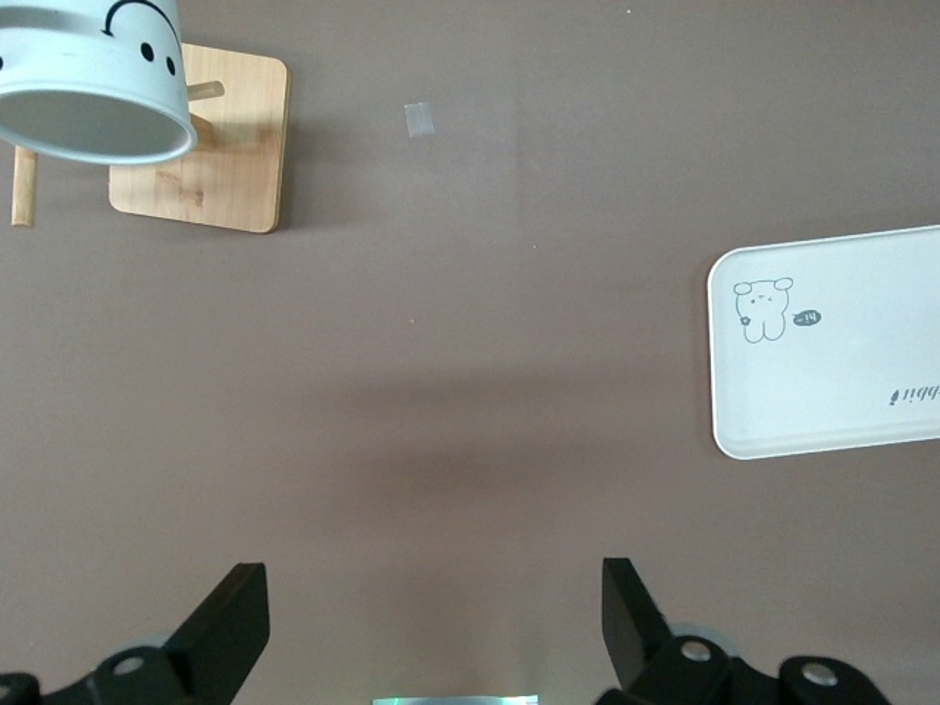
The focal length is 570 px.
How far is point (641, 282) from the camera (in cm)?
56.7
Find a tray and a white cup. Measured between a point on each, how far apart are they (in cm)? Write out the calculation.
Tray: at (824, 326), depth ≈ 57.2 cm
White cup: at (93, 81), depth ≈ 26.0 cm
Offset in the image plane ≈ 53.9 cm
Depth offset = 57.2 - 26.0 = 31.2 cm
Distance = √(offset in the image plane² + depth offset²) = √(53.9² + 31.2²) = 62.3 cm
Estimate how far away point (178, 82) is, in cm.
30.1
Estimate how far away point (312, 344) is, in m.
0.579
